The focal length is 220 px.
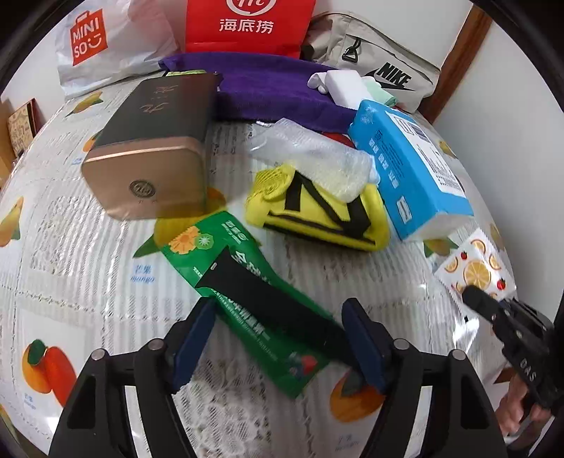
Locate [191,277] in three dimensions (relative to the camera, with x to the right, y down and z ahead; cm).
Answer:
(-5.1, 2.0, 12.0)

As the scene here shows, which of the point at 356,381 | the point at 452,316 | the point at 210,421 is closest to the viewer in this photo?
the point at 210,421

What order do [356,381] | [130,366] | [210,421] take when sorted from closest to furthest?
[130,366] → [210,421] → [356,381]

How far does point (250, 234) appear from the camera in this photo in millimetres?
145

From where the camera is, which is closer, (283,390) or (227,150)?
(283,390)

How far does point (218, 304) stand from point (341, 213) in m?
0.102

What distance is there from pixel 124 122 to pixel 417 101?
23.33 inches

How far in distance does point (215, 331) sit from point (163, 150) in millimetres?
104

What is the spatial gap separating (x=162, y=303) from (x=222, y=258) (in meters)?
0.048

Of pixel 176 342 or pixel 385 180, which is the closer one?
pixel 176 342

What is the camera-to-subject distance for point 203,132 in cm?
10.8

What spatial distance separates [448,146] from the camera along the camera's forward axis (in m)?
0.385

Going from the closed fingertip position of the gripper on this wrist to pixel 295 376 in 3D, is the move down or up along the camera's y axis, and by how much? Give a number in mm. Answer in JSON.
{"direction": "down", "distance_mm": 43}

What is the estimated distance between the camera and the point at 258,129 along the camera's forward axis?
206 mm

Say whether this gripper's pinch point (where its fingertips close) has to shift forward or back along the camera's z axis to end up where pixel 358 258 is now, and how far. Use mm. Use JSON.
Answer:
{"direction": "forward", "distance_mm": 27}

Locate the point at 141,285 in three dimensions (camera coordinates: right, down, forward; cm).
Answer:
(-8.6, 2.6, 11.5)

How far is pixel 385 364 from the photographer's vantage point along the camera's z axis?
0.064m

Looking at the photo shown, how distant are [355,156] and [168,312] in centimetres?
19.5

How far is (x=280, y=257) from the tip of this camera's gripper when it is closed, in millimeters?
30

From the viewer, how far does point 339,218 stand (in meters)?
0.145

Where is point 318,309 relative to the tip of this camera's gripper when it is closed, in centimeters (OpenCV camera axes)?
(2.6, 0.6, 0.1)

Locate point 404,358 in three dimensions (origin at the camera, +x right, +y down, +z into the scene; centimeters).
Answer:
(4.7, 4.2, 6.2)

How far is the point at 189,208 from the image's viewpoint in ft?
0.449

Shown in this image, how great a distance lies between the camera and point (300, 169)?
0.504 ft

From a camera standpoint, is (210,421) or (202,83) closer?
(210,421)

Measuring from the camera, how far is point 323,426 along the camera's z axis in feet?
0.322

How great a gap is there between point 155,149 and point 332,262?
0.135 metres
